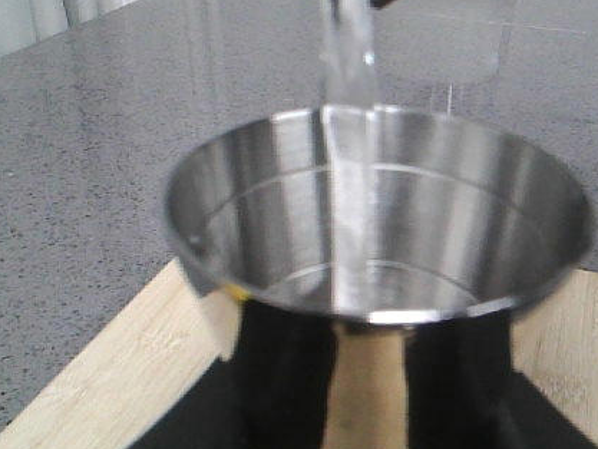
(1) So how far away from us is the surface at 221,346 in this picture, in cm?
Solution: 7 cm
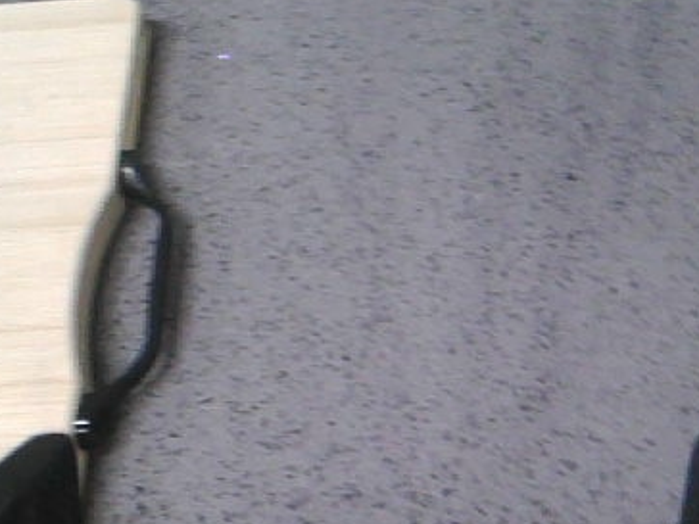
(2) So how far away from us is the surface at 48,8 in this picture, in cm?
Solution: 39 cm
